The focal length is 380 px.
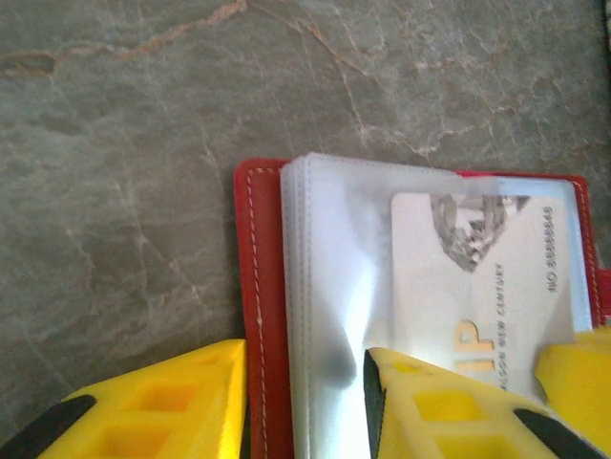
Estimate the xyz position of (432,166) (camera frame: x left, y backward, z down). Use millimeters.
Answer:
(-47, -132, -22)

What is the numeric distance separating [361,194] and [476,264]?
4.3cm

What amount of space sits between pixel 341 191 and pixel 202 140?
0.124 ft

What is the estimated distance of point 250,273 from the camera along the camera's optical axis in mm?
92

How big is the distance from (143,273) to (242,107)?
0.05 metres

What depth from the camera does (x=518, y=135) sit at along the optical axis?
15.7 cm

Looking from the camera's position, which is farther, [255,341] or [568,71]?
[568,71]

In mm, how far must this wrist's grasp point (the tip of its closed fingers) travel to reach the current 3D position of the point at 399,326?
28

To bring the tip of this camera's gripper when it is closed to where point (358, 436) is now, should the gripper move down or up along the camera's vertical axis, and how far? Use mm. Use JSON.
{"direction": "down", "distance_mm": 17}

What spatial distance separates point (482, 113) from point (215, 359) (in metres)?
0.13

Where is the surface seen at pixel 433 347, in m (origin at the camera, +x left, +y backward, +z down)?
(-0.037, -0.103, 0.032)

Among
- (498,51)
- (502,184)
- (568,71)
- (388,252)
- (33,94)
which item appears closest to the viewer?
(33,94)

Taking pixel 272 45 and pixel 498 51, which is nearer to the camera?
pixel 272 45

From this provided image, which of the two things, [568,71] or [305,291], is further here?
[568,71]

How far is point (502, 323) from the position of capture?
4.34 inches

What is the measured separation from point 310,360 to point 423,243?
45 millimetres

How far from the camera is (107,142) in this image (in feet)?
0.28

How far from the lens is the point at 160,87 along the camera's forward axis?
0.09m

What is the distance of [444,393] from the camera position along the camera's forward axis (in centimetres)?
7.0

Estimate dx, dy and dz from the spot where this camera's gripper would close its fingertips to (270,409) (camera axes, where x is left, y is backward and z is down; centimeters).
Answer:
(0.9, 0.2, 0.9)

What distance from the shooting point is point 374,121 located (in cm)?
12.2

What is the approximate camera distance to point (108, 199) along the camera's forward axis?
85 mm

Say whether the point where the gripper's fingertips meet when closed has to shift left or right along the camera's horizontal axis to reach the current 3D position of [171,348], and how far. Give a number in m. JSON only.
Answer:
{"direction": "left", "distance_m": 0.032}

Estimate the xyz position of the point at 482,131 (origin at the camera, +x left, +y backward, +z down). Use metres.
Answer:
(-0.071, -0.146, -0.039)

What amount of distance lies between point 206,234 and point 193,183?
0.52 inches

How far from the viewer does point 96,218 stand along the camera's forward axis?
0.274 ft

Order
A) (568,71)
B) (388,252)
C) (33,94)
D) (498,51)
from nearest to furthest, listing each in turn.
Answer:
(33,94) < (388,252) < (498,51) < (568,71)
